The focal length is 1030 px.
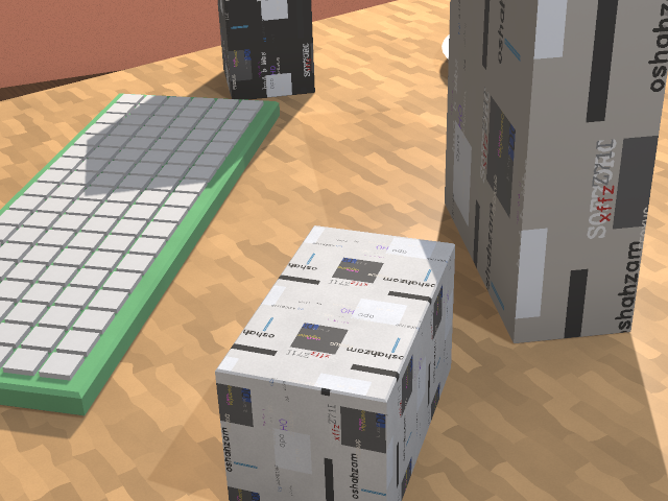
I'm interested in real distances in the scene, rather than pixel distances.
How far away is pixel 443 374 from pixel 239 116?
12.68 inches

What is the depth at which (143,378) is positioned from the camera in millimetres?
505

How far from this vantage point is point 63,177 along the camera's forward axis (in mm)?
664

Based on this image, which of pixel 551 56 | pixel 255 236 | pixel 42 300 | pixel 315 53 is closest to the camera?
pixel 551 56

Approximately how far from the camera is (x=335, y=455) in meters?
0.395

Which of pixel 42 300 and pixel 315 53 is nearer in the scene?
pixel 42 300

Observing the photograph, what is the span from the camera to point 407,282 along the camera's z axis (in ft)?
1.451

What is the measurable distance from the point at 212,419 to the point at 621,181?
219 millimetres

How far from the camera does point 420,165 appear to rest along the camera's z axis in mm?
701

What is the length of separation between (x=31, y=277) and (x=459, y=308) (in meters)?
0.232

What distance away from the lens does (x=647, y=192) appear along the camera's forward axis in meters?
0.487

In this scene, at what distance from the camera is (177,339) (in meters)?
0.533

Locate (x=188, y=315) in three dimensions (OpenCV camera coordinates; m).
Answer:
(-0.078, 0.035, 0.552)

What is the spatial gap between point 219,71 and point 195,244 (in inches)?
11.66

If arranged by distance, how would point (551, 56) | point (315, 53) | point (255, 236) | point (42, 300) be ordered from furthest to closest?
point (315, 53)
point (255, 236)
point (42, 300)
point (551, 56)

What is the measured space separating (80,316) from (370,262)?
162 mm

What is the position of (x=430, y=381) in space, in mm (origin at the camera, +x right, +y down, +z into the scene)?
(42, 58, 456)

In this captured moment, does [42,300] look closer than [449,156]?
Yes

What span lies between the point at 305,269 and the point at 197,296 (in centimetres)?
13.1

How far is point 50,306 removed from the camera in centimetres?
53.8

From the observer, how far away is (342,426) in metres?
0.386

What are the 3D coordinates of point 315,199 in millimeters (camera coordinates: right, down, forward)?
(-12, -32, 663)
